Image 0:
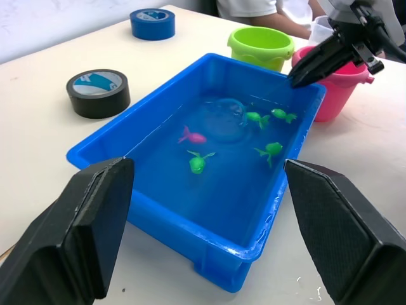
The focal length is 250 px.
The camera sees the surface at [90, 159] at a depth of 239 millimeters.
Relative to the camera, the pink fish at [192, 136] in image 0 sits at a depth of 332 millimeters.
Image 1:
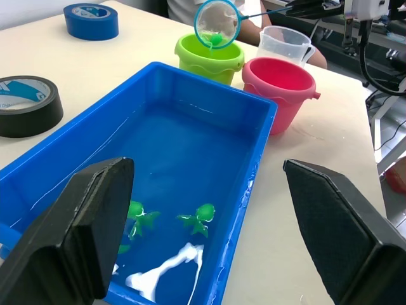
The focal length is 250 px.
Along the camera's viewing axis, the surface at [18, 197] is 205 millimeters out.
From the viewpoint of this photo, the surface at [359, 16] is 282 millimeters away.
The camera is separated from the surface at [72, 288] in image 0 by 58 millimeters.
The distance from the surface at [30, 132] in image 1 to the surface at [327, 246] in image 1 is 353 millimeters.
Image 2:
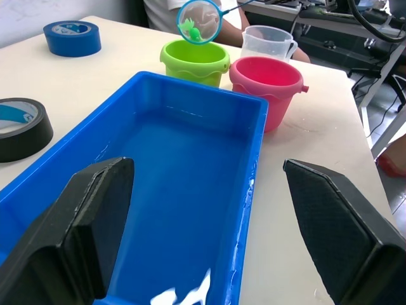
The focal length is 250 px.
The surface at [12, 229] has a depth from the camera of 197 millimeters.
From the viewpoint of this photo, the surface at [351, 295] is 63 millimeters away.
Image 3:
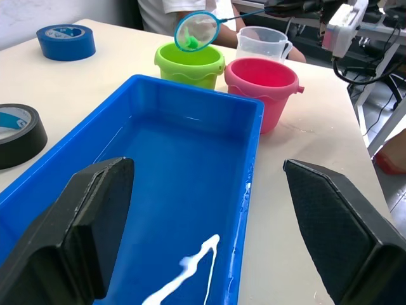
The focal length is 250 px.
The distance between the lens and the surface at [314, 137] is 413 millimeters.
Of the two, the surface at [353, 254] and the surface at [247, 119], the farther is the surface at [247, 119].
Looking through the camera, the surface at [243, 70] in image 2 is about 405 millimeters away.
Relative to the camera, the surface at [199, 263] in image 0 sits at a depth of 212 millimeters.
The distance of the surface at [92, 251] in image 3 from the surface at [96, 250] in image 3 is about 1 millimeter.
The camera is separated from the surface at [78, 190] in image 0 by 65 millimeters.
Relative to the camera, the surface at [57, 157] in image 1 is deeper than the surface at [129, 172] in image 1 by 138 millimeters.
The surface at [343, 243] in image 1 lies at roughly 64 millimeters from the camera.
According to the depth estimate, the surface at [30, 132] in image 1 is 311 millimeters from the camera.
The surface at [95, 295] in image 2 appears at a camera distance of 65 millimeters.
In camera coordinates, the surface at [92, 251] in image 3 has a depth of 61 millimeters.
